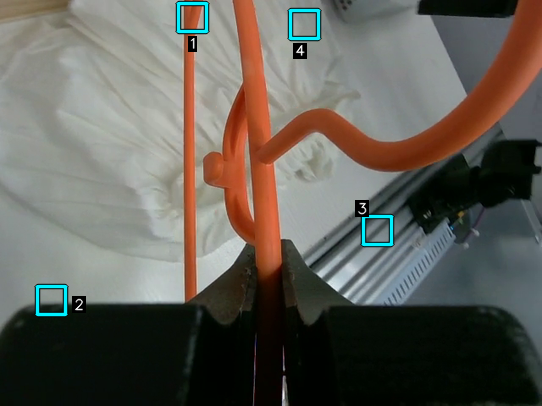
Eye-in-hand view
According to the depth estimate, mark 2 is 27.9 cm from the camera.
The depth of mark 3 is 49.2 cm.
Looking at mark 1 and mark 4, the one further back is mark 4.
